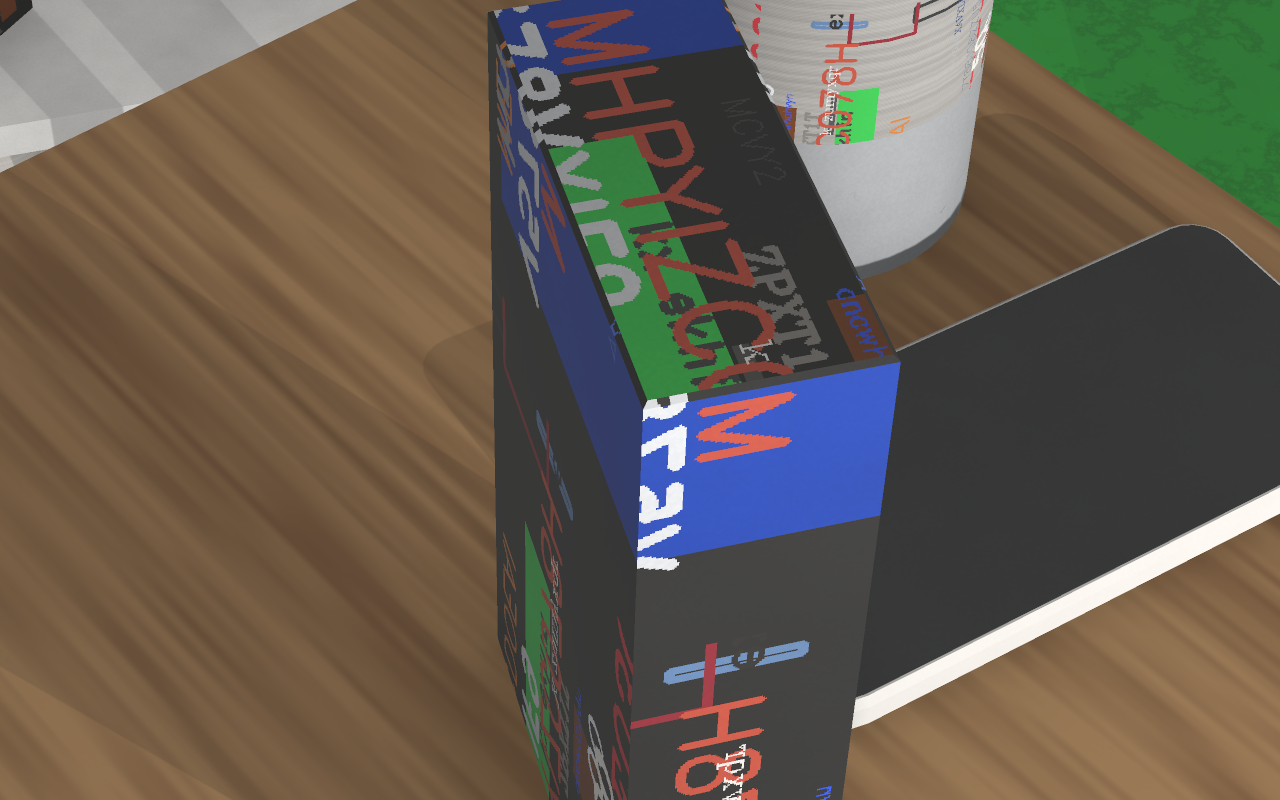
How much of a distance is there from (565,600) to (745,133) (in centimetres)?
8.9

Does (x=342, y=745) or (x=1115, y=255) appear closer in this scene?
(x=342, y=745)

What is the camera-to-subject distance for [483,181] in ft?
2.037

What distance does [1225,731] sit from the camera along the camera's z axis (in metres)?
0.520

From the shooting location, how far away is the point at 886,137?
0.574 meters

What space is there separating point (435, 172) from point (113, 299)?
0.259ft

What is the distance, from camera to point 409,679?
0.523 metres

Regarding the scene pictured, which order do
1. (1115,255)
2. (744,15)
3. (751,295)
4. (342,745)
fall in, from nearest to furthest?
(751,295) → (342,745) → (744,15) → (1115,255)

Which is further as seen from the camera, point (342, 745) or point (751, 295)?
point (342, 745)

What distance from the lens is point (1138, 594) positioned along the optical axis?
0.542 meters

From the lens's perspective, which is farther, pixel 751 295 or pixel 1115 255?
pixel 1115 255

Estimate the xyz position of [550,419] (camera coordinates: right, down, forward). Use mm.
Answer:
(-14, 3, 432)

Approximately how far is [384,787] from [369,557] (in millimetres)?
55

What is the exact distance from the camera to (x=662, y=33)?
417mm

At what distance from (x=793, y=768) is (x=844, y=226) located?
18.3cm

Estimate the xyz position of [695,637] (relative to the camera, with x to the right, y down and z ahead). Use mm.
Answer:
(8, 34, 402)

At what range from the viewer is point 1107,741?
20.36 inches

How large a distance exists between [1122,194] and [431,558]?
186 millimetres

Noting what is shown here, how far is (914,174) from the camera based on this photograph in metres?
0.587

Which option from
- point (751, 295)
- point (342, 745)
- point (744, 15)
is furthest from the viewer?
point (744, 15)

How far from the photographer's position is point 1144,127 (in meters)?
2.393

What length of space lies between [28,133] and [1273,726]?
2.661ft

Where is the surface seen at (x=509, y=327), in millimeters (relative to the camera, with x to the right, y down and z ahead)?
(-21, -12, 453)
